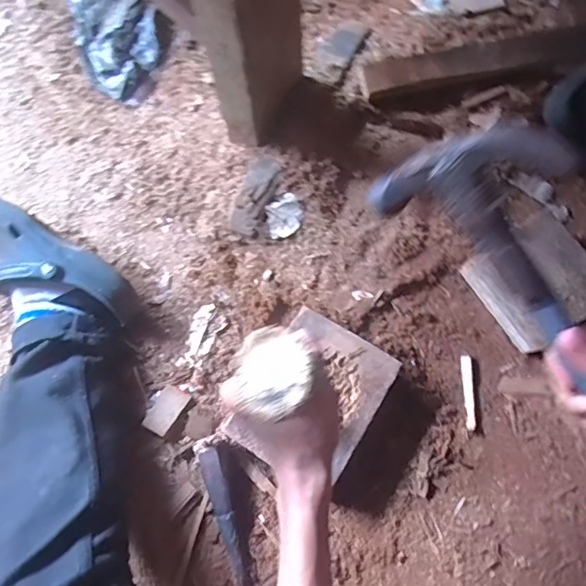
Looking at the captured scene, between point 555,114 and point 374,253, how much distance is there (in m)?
0.297

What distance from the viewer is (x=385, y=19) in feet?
2.701

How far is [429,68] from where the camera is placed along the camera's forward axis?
727mm

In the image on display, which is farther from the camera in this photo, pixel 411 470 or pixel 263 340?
pixel 411 470

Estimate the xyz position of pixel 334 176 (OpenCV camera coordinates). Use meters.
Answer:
(0.057, -0.161, 0.699)

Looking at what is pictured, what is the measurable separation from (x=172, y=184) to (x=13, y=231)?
0.725 feet

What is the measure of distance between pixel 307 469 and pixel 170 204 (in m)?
0.492

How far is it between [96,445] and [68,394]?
0.070 meters

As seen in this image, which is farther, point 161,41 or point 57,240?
point 161,41

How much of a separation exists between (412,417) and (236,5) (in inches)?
19.72

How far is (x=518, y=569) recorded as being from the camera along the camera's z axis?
1.824 feet

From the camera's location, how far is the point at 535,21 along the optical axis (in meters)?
0.797

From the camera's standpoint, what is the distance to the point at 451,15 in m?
0.792

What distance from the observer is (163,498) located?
1.941ft

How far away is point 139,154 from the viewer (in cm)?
77.3

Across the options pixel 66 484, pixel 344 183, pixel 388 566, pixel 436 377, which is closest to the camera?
pixel 66 484

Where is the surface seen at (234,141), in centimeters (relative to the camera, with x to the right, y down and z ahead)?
(-8.2, -21.5, 71.7)

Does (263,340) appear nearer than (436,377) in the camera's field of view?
Yes

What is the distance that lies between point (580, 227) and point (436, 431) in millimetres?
335

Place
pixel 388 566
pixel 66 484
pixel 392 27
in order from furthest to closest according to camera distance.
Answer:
pixel 392 27 > pixel 388 566 > pixel 66 484

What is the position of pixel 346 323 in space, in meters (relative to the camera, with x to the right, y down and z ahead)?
(0.070, 0.039, 0.657)

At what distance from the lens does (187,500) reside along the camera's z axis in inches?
23.50

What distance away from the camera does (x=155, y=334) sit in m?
0.681
